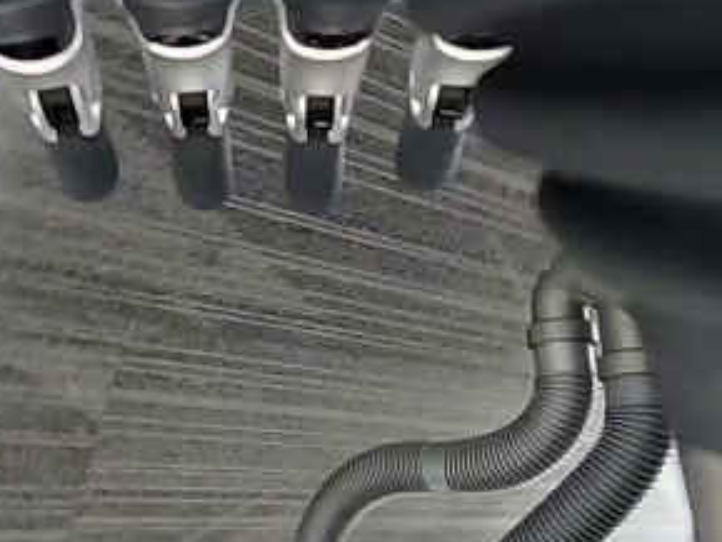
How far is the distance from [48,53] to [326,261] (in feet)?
2.165

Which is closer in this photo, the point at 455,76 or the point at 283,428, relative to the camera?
the point at 455,76

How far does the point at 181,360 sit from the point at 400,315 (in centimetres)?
25.4

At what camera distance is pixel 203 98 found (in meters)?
0.170

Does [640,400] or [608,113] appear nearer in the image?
[608,113]

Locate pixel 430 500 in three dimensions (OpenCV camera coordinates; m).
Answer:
(0.089, 0.297, 0.996)

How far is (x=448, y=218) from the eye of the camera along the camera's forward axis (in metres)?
0.848

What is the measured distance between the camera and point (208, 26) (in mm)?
140

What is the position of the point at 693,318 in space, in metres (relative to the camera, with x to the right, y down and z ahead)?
(0.028, 0.004, 0.068)

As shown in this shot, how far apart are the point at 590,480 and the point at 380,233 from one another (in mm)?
396

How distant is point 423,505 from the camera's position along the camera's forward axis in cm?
99.1

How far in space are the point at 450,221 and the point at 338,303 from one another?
15.6 cm

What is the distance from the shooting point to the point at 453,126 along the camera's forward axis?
6.32 inches

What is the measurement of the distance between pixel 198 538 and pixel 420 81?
2.529 feet

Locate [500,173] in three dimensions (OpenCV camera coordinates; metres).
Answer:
(0.152, -0.106, 0.864)

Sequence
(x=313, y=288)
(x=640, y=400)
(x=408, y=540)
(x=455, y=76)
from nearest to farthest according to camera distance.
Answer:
(x=455, y=76) → (x=640, y=400) → (x=313, y=288) → (x=408, y=540)

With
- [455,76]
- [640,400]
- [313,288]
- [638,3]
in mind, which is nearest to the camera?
[638,3]

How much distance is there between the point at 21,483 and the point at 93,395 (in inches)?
4.05

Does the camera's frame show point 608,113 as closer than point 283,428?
Yes

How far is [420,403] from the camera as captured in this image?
927mm

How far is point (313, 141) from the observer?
0.589 feet

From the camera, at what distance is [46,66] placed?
0.418 ft

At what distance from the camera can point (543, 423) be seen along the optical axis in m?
0.512
